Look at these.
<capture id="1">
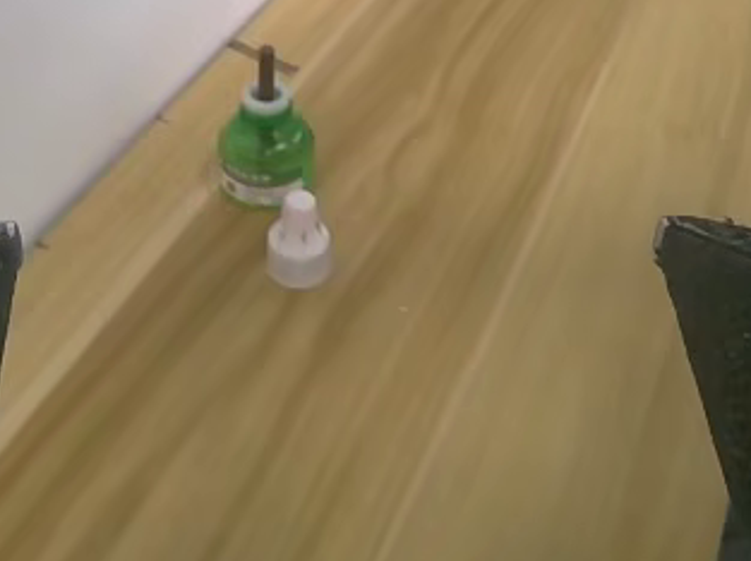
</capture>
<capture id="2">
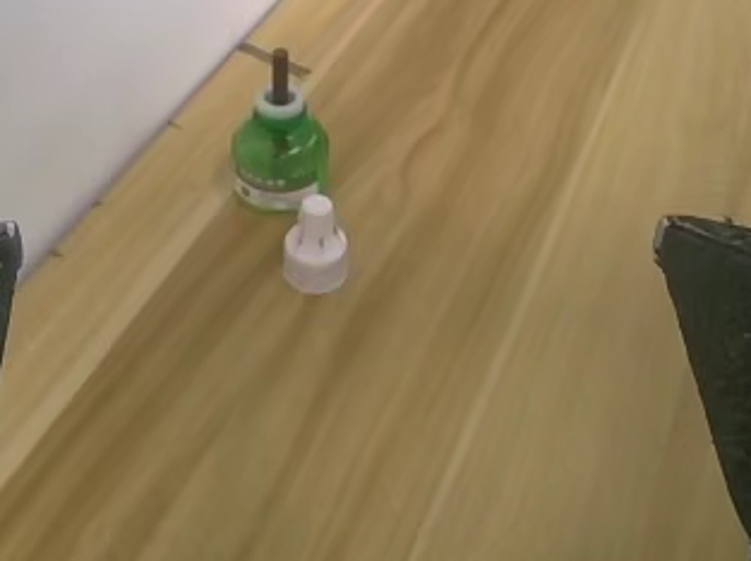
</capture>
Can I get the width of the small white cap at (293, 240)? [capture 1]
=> 2.6 cm
